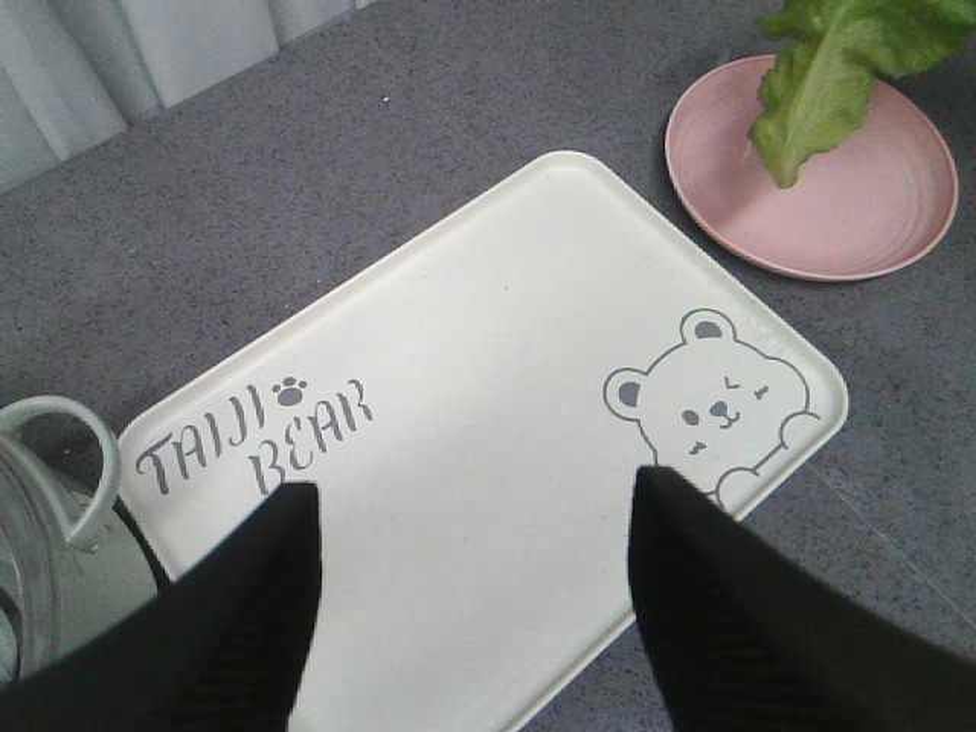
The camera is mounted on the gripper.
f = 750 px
depth reading for the bear drawing: 46.4 cm
depth reading for the tray near (476,395): 46.5 cm
L/R offset to the tray near (476,395): 0.8 cm to the right
side shift to align with the bear drawing: 15.6 cm to the right
